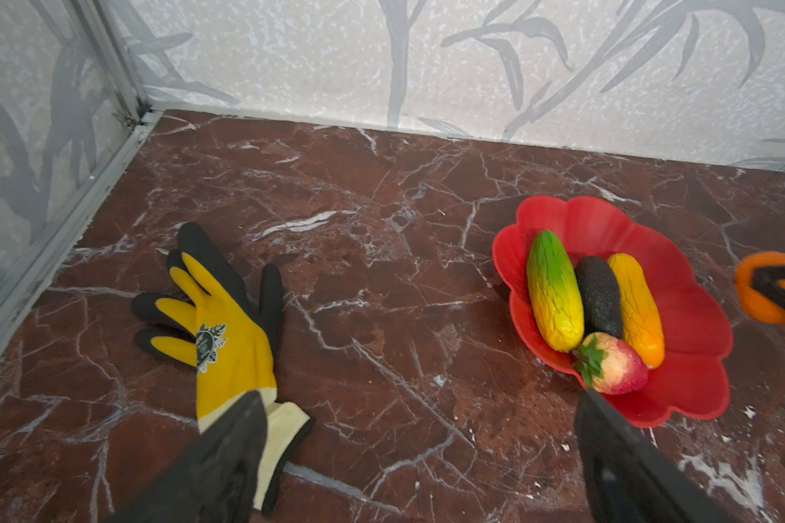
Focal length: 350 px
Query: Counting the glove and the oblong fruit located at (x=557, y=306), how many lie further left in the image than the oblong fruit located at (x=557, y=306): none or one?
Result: One
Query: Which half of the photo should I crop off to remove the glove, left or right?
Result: Left
